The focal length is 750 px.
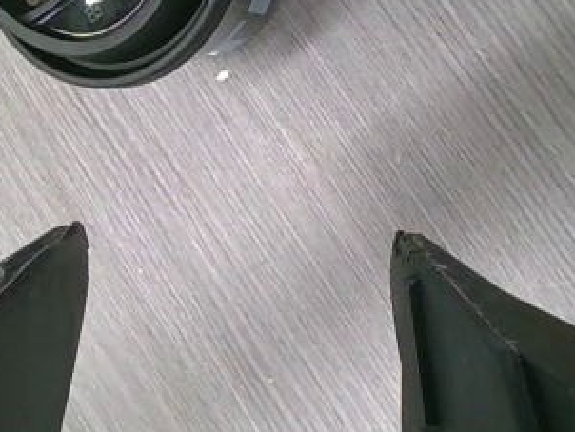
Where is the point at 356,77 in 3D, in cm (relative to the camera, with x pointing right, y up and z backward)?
(2.8, 5.7, -30.3)

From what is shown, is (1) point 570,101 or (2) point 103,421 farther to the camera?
(2) point 103,421

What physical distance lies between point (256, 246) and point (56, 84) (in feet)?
0.393

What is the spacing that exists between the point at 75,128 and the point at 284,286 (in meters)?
0.120

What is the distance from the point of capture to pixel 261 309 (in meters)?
0.329

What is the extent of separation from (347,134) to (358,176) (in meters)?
0.018

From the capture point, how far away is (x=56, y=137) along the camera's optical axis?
34.2 centimetres

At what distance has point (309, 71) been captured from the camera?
1.010 feet

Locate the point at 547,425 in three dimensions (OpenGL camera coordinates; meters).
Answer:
(0.025, -0.020, -0.075)

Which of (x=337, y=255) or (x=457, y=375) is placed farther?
(x=337, y=255)

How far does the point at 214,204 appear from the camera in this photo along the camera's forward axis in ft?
1.073

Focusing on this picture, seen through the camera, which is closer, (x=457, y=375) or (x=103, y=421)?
(x=457, y=375)

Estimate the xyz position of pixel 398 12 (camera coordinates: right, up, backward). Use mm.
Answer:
(44, 81, -295)

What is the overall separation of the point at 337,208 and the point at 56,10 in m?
0.147

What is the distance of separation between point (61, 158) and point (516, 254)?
20.4cm

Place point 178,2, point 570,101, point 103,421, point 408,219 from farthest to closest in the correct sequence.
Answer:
point 103,421 → point 408,219 → point 570,101 → point 178,2

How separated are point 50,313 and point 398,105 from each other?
20.6 centimetres

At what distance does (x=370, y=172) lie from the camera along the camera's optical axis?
1.011 ft

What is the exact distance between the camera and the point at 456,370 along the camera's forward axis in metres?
0.106

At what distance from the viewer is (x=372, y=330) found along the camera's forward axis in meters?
0.318

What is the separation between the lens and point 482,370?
9.4 centimetres

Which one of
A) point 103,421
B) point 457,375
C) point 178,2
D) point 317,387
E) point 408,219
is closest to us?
point 457,375

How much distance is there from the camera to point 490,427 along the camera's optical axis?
92 millimetres
